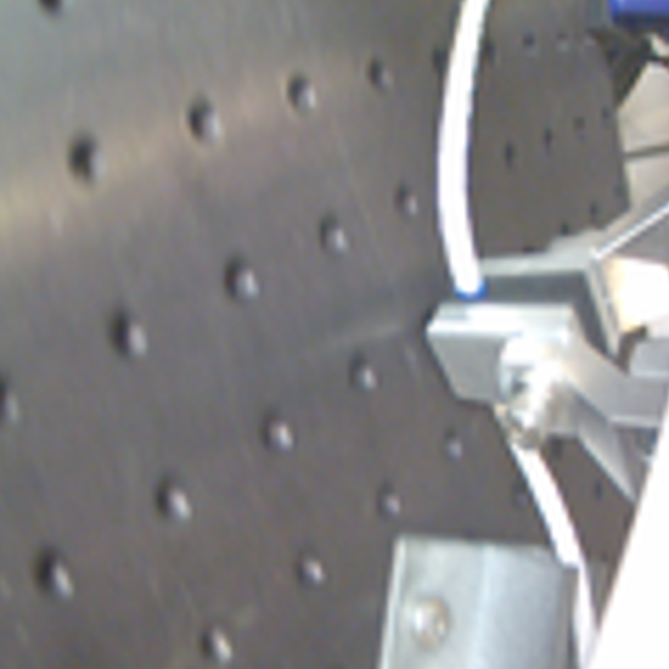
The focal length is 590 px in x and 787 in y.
distance from camera to the surface at column 30, row 25 - 9 centimeters
distance from camera to the surface at column 356, row 8 - 14 centimeters
distance from camera to the surface at column 401, row 70 - 15 centimeters
